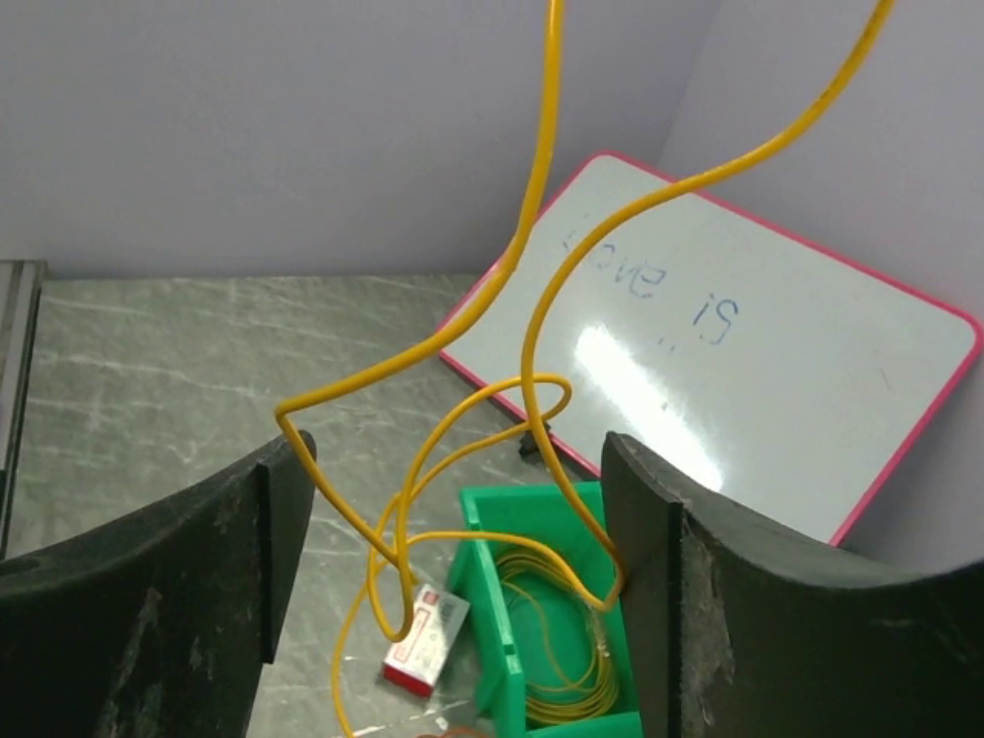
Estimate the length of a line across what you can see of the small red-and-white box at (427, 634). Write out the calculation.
Actual size ~ 7.0 cm
Opposite edges: (403, 686), (447, 593)
Size in pixels = sqrt((447 - 403)**2 + (686 - 593)**2) = 103 px
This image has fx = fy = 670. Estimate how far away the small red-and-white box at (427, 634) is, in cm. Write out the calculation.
Distance = focal length * actual size / size in pixels = 670 * 7.0 / 103 = 45.5 cm
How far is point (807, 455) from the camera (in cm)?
55.3
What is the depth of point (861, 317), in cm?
58.4
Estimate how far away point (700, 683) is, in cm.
8.1
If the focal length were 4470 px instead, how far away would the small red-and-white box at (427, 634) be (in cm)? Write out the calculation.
Distance = focal length * actual size / size in pixels = 4470 * 7.0 / 103 = 303.8 cm
